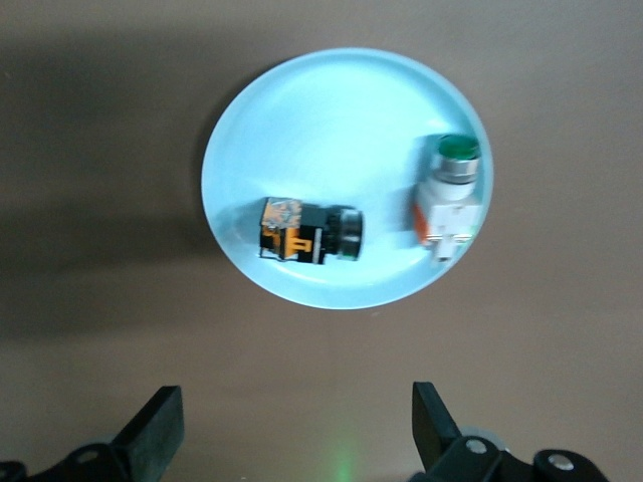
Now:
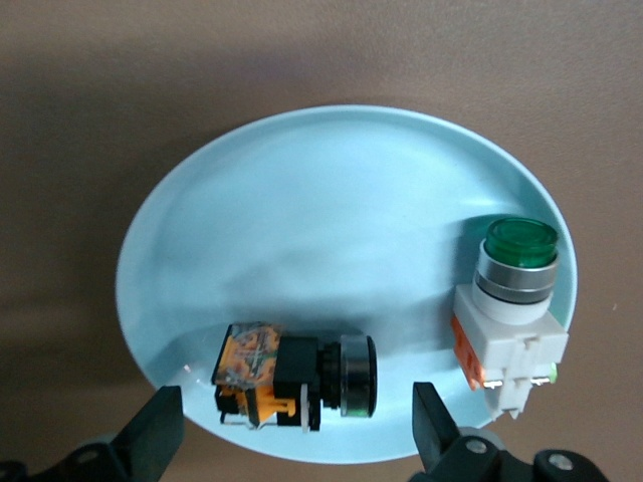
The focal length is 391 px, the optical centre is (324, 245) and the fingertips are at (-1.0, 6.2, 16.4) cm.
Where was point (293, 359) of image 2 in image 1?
[311, 216]
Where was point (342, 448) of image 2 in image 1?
[333, 297]
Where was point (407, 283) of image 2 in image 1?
[386, 177]
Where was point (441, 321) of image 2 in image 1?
[406, 209]
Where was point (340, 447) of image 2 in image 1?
[332, 296]
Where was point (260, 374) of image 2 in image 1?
[290, 222]
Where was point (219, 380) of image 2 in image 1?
[264, 222]
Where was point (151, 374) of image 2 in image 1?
[213, 225]
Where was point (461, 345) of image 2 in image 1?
[418, 220]
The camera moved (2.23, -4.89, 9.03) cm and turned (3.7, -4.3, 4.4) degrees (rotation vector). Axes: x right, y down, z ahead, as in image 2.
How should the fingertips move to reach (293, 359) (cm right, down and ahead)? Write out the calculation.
Same point in image 1: (311, 216)
Lens distortion: small
With the camera's turn undone = (311, 216) rotated by (-3.7, 4.3, -4.4) degrees = (339, 241)
Disparity in y = 241 - 359 = -118 px
Pixels from centre = 241 - 245 = -4 px
Depth = (focal length * move down - pixels from centre * move ahead) / disparity = (391 * (-4.89) - (-4) * 9.03) / (-118) = (-1911.99 - (-36.12)) / (-118) = -1875.87 / (-118) = 15.9 cm
Right of the camera = (x - centre x) * depth / focal length = (293 - 324) * 15.9 / 391 = -1.3 cm
Down from the camera = (y - centre y) * depth / focal length = (359 - 245) * 15.9 / 391 = 4.6 cm
From the fingertips = (right, down, depth) - fingertips = (-1.3, 4.6, 15.9) - (-1.0, 6.2, 16.4) = (-0.3, -1.6, -0.5) cm
Would closing now pinch that exact spot? maybe
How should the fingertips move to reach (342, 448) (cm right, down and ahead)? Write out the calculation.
Same point in image 1: (333, 297)
Lens distortion: small
With the camera's turn undone = (333, 297) rotated by (-3.7, 4.3, -4.4) degrees = (368, 321)
Disparity in y = 321 - 448 = -127 px
Pixels from centre = 321 - 245 = 76 px
Depth = (focal length * move down - pixels from centre * move ahead) / disparity = (391 * (-4.89) - 76 * 9.03) / (-127) = (-1911.99 - 686.28) / (-127) = -2598.27 / (-127) = 20.5 cm
Right of the camera: about 0.9 cm
Down from the camera: about 10.8 cm
From the fingertips = (right, down, depth) - fingertips = (0.9, 10.8, 20.5) - (-1.0, 6.2, 16.4) = (1.9, 4.6, 4.1) cm
Would closing now pinch that exact spot? no
